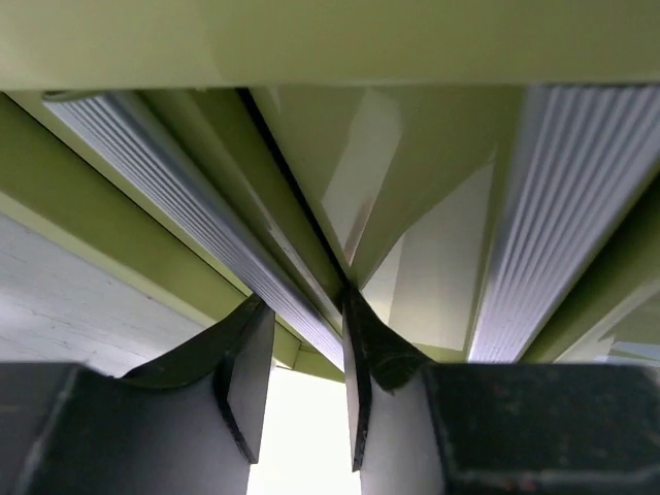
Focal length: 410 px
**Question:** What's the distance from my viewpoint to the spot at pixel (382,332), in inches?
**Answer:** 3.9 inches or so.

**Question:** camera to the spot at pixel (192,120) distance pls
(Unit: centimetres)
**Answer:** Its depth is about 6.1 centimetres.

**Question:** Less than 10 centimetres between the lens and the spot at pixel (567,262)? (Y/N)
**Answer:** Y.

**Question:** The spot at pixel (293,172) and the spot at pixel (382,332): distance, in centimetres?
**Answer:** It's about 4.4 centimetres.

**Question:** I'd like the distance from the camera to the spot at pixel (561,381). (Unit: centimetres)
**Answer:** That's 3.3 centimetres.

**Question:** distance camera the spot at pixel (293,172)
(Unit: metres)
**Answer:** Roughly 0.082 metres.

